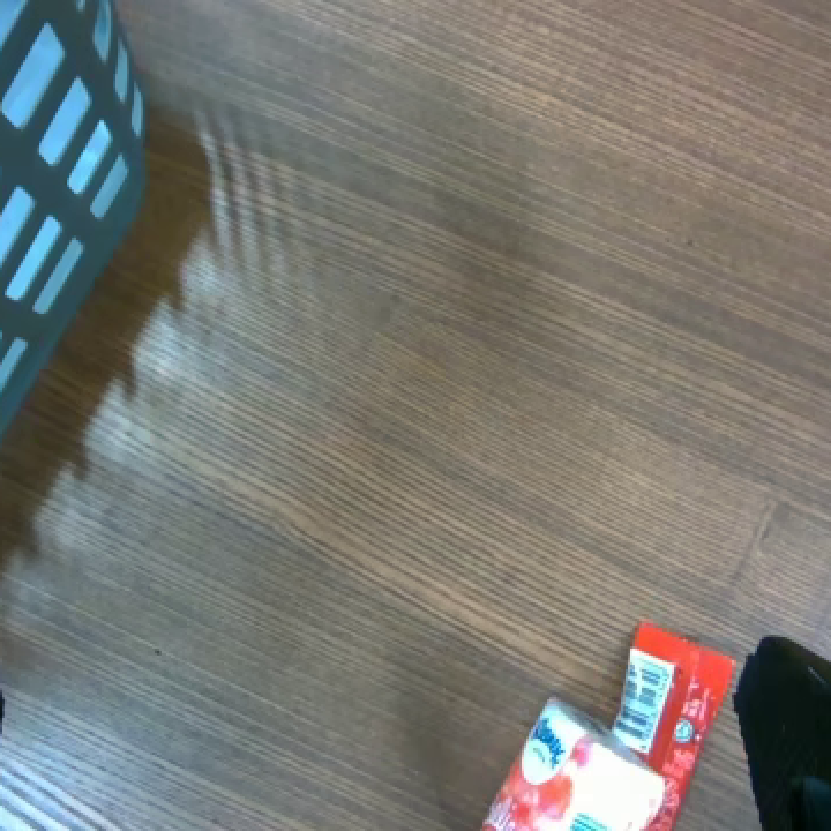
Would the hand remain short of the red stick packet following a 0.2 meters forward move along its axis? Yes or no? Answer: no
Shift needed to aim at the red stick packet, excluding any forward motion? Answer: right 0.110 meters, down 0.133 meters
